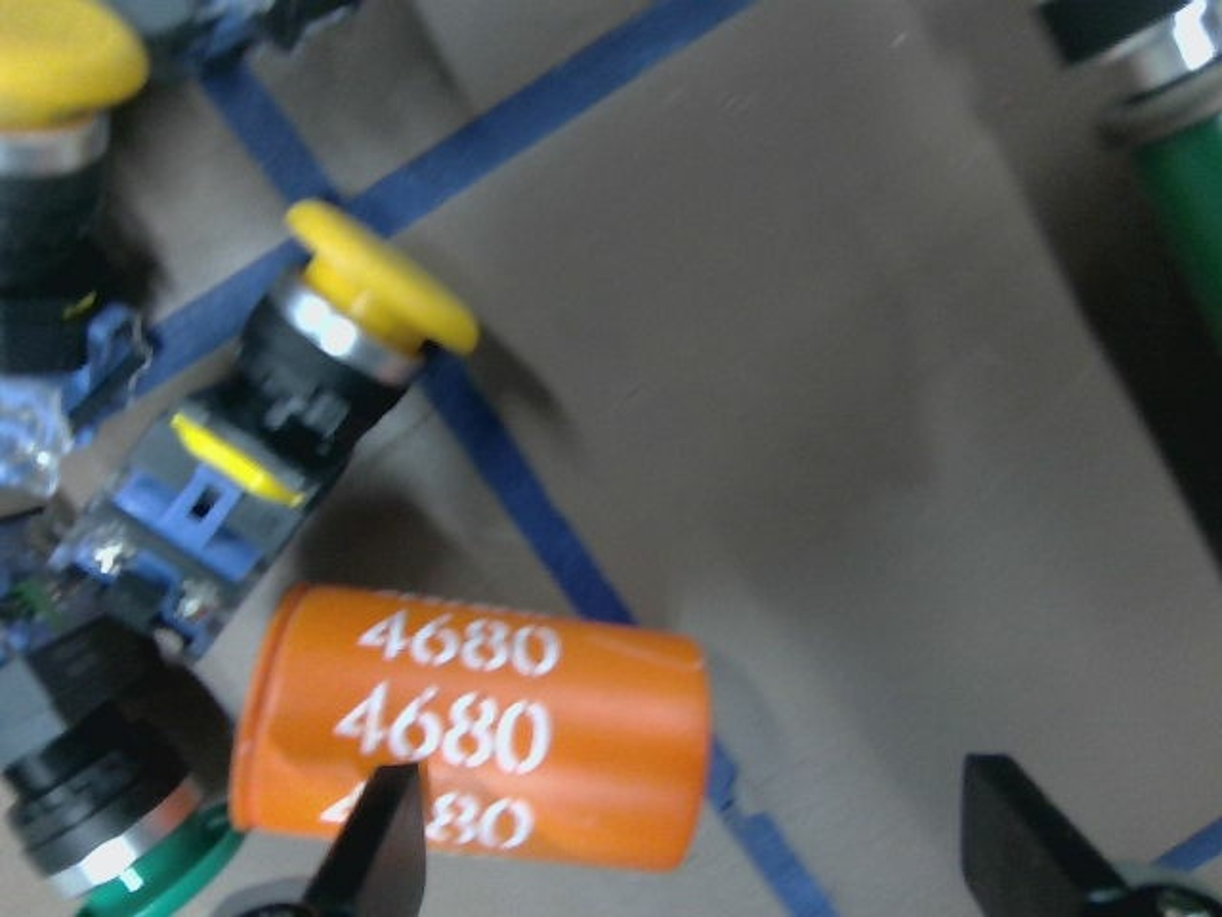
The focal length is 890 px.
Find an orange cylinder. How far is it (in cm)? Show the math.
Location: (558, 730)
Edges: (247, 703), (706, 753)
Span in the image = sqrt((706 - 247)**2 + (753 - 703)**2) = 462 px
True span ~ 8.1 cm
Distance = focal length * true span / span in the image = 890 * 8.1 / 462 = 15.6 cm
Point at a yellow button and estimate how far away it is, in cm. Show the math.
Location: (358, 272)
Edges: (287, 216), (462, 352)
Span in the image = sqrt((462 - 287)**2 + (352 - 216)**2) = 222 px
True span ~ 3.6 cm
Distance = focal length * true span / span in the image = 890 * 3.6 / 222 = 14.4 cm
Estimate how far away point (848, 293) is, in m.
0.188
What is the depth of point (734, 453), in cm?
19.2
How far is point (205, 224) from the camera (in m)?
0.172
